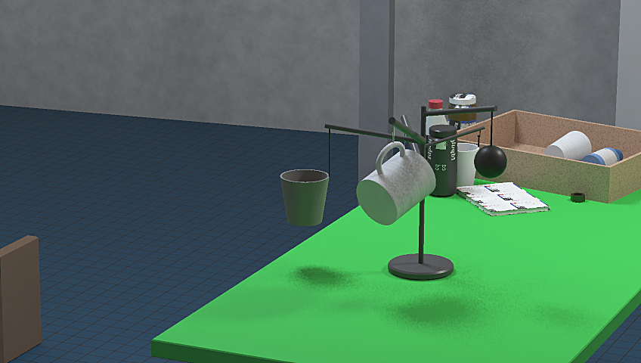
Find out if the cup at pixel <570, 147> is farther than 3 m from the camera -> Yes
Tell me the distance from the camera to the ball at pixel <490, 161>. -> 3.58 m from the camera.
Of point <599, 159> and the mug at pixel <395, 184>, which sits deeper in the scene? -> point <599, 159>
